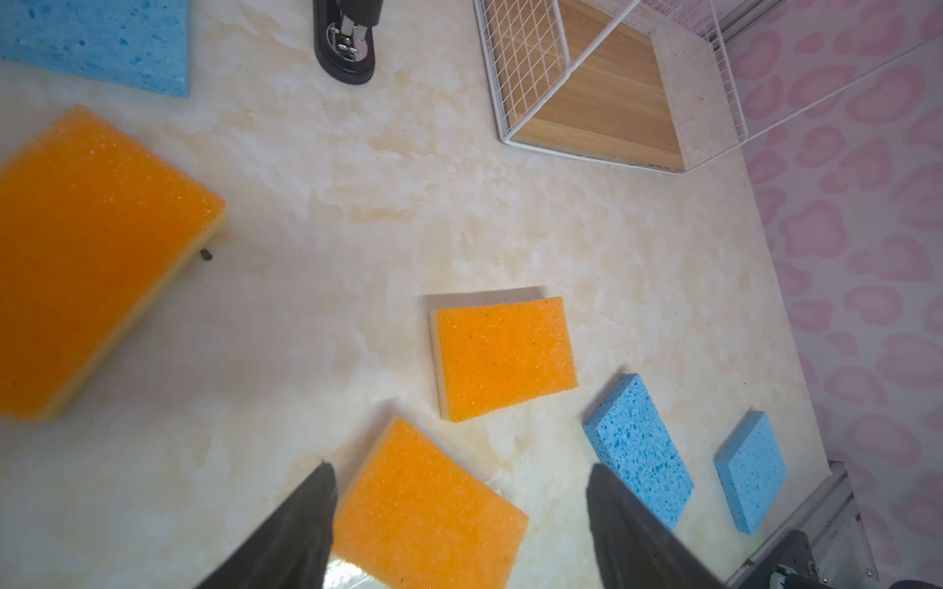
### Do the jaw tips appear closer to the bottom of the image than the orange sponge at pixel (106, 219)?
yes

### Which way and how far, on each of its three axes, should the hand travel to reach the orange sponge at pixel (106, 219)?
15.9 centimeters left; 4.9 centimeters up; 9.0 centimeters forward

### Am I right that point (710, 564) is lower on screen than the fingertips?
yes

